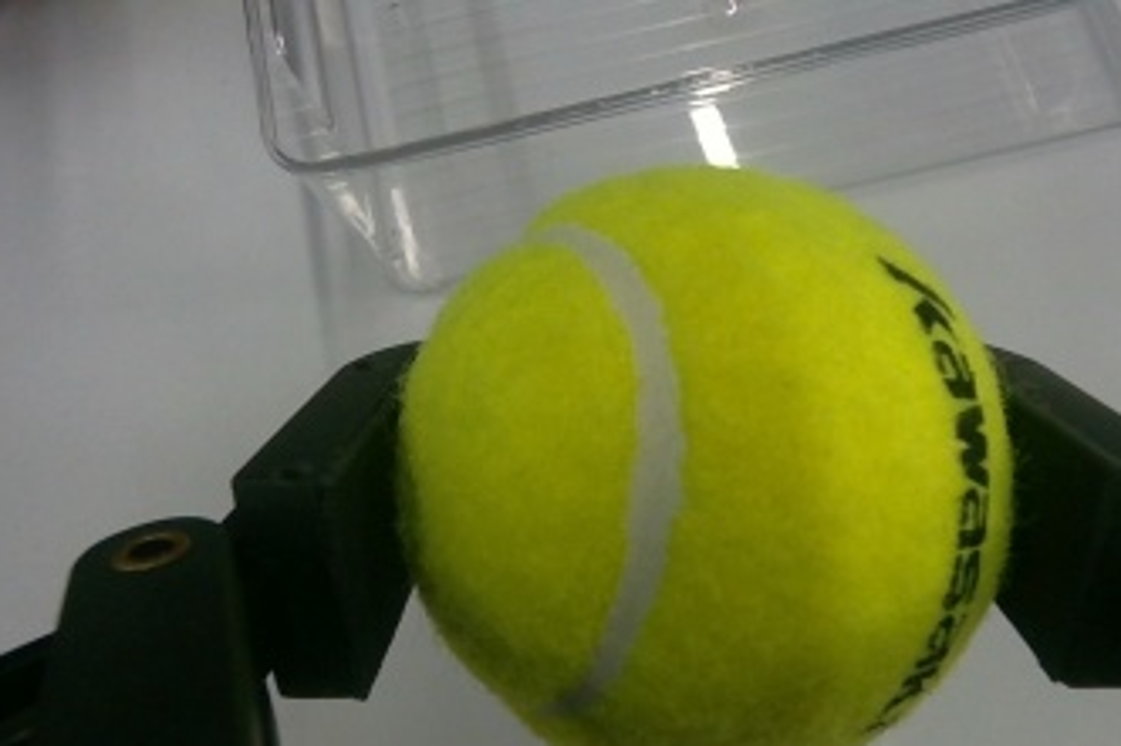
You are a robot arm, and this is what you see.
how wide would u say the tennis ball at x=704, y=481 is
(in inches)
2.5 in.
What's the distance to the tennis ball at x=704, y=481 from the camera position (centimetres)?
6.4 cm.
